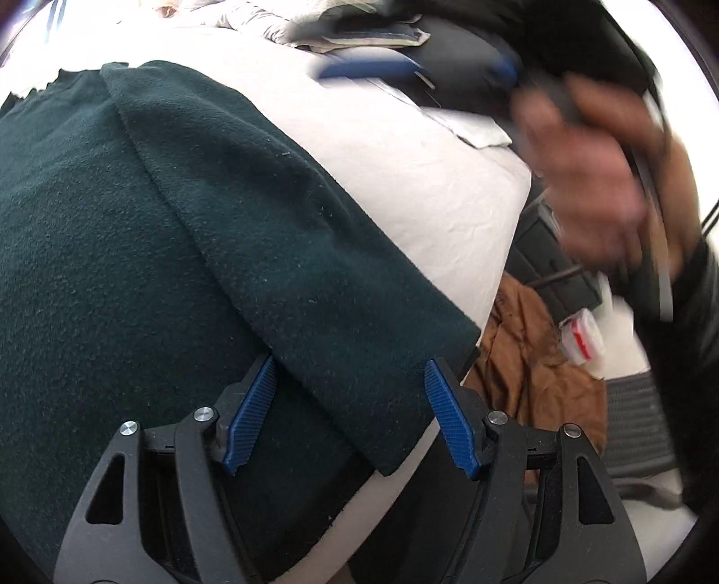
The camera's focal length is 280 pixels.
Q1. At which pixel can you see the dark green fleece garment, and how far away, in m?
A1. column 179, row 224, 0.12 m

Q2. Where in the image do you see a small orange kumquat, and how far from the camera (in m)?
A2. I can't spot any small orange kumquat.

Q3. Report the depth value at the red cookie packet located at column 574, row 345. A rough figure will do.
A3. I'd need a view that shows the red cookie packet, and this one doesn't.

